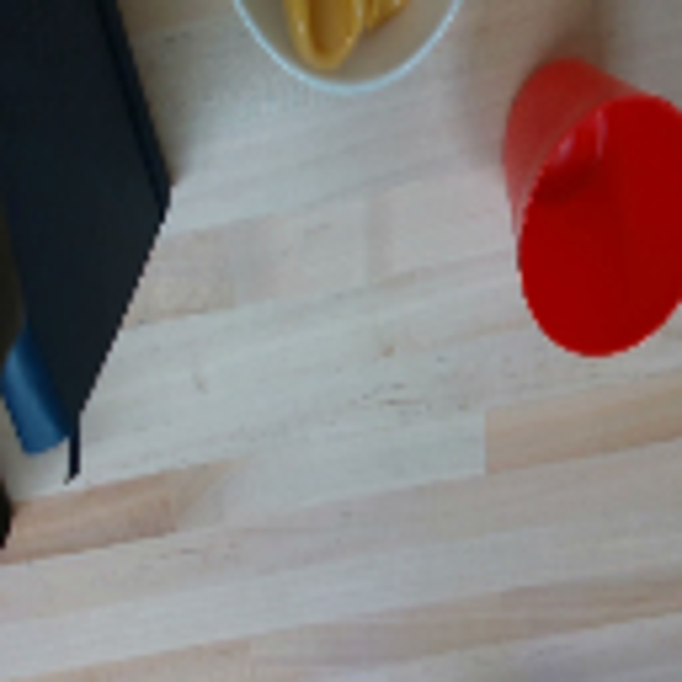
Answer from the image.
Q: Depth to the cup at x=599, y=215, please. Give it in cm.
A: Roughly 31.7cm.
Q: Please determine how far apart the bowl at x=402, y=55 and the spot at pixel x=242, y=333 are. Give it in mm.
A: Roughly 153mm.
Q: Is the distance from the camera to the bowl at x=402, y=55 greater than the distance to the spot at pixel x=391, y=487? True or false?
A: False.
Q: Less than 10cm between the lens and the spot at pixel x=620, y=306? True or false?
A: False.
